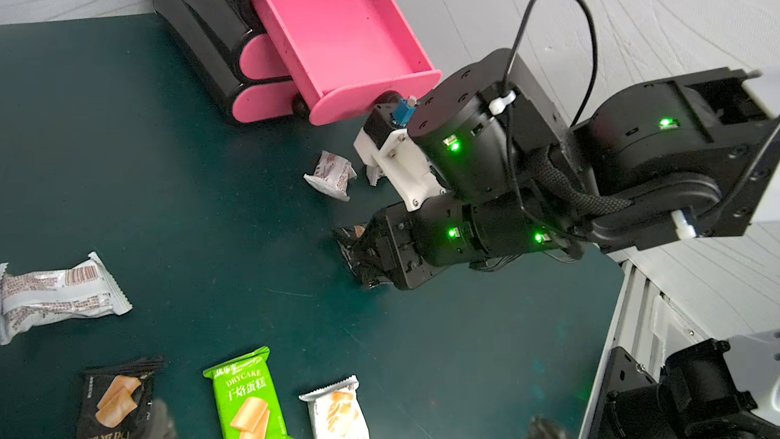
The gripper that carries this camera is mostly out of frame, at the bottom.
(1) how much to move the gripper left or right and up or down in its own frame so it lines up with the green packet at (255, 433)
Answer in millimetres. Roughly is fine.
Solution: The sideways and vertical offset from the gripper's axis to the green packet at (255, 433) is 72 mm to the left and 152 mm down.
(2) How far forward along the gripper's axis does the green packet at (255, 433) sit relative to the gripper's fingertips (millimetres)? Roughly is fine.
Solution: For the fingertips to be even with the green packet at (255, 433), the arm must advance 109 mm.
